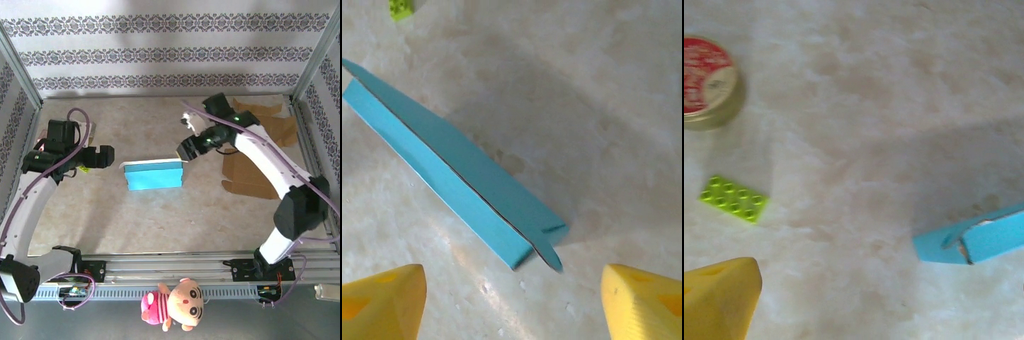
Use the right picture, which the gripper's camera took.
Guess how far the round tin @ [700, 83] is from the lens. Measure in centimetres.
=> 29.0cm.
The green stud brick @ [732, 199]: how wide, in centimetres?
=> 3.2cm.
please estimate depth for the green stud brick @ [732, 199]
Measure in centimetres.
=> 29.1cm.
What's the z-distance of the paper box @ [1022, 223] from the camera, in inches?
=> 8.0in.
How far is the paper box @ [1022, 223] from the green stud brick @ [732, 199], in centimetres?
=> 27.8cm.
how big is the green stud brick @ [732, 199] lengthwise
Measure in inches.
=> 2.5in.
